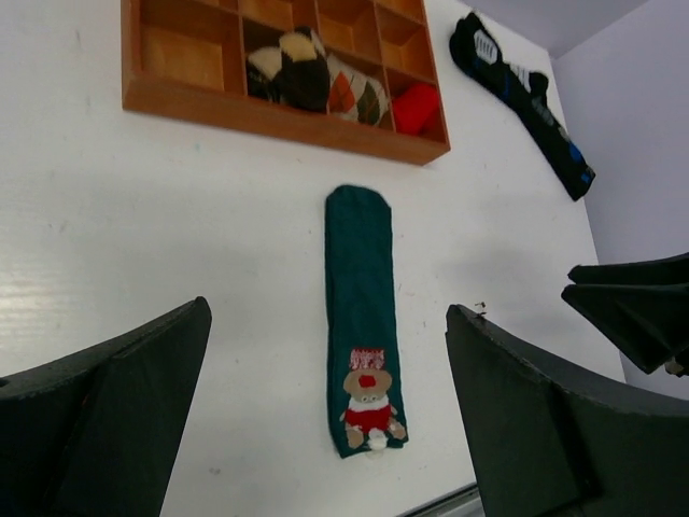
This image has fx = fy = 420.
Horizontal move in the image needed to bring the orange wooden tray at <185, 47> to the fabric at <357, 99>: right.
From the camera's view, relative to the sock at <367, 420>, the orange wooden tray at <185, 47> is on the left.
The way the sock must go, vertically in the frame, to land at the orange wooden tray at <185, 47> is up.
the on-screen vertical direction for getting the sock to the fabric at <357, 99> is up
